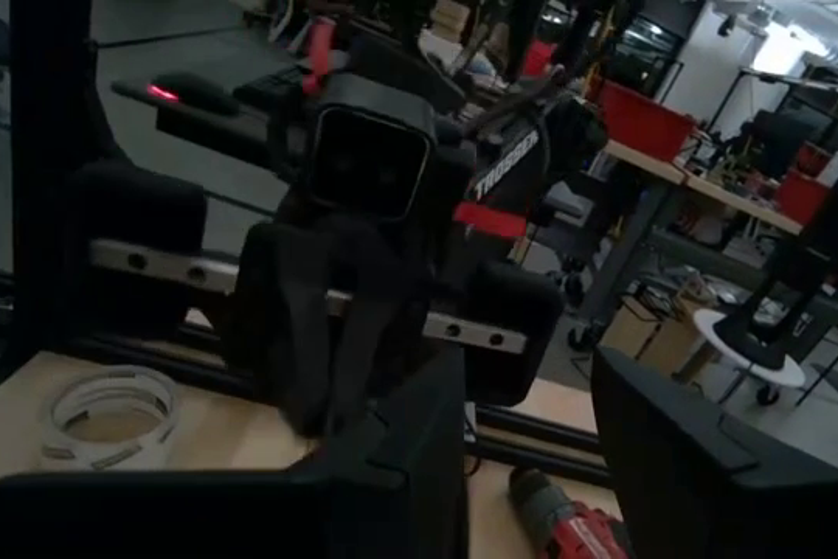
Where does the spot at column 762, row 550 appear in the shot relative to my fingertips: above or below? In the shot, the spot at column 762, row 550 is below the fingertips.
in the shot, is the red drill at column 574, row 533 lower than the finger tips Yes.
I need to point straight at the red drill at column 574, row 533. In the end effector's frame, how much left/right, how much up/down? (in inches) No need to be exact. The gripper should go 3 in right and 13 in down.
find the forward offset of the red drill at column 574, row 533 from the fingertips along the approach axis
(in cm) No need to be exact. 26 cm.
